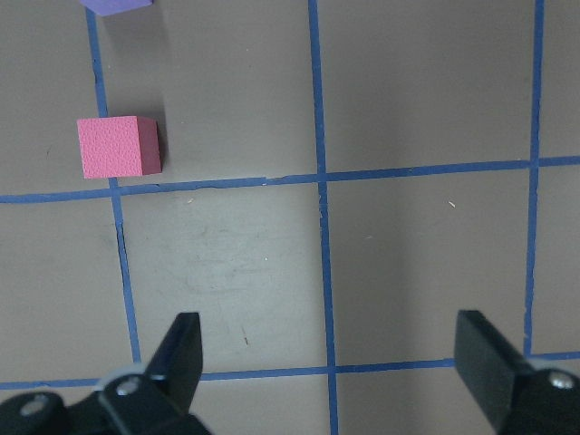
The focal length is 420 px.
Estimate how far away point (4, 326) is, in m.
0.519
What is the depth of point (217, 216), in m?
0.492
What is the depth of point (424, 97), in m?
0.466
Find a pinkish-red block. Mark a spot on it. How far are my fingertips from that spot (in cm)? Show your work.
Where the fingertips would meet: at (327, 318), depth ≈ 15.9 cm
Pinkish-red block: at (120, 145), depth ≈ 42.0 cm
Ahead = object depth - fingertip depth = 42.0 - 15.9 = 26.1 cm
Right of the fingertips ≈ -18.7 cm
Down from the fingertips ≈ -10.9 cm
Distance = sqrt(ahead^2 + right^2 + down^2) = sqrt(26.1^2 + (-18.7)^2 + (-10.9)^2) = 33.9 cm
